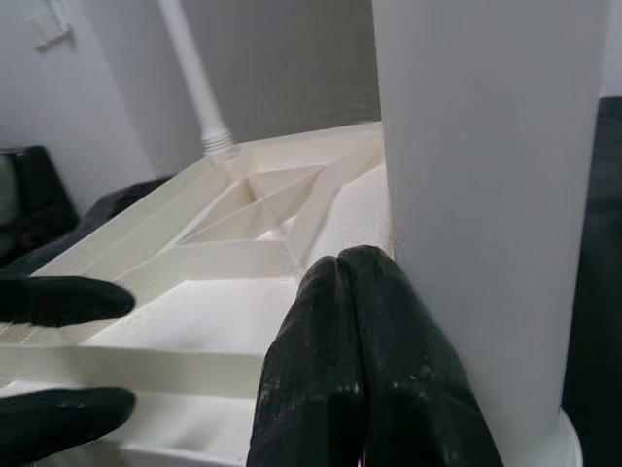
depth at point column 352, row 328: 0.066 m
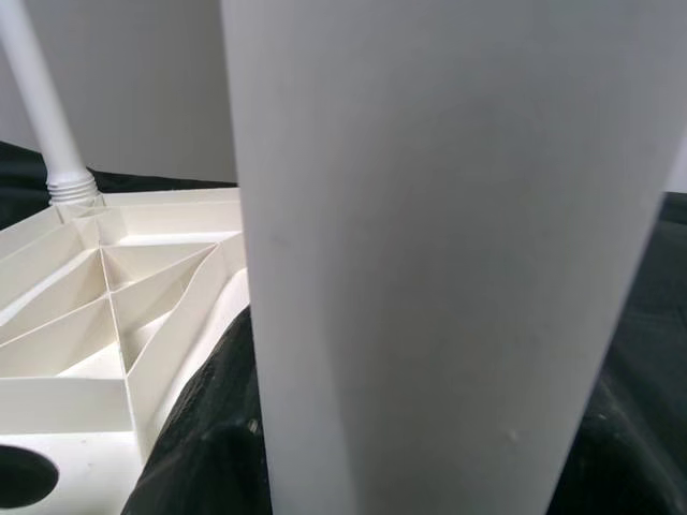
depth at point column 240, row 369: 0.066 m
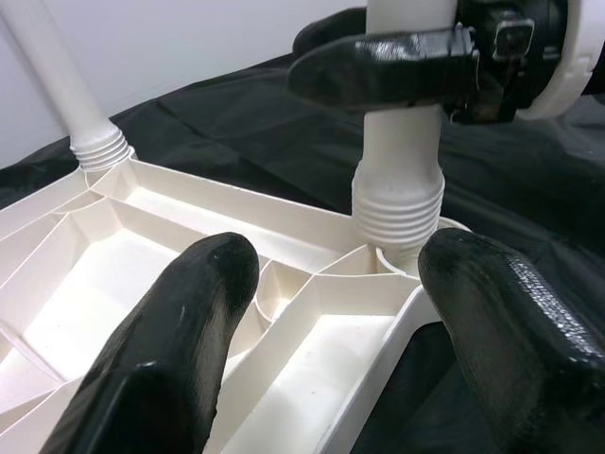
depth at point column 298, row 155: 0.362 m
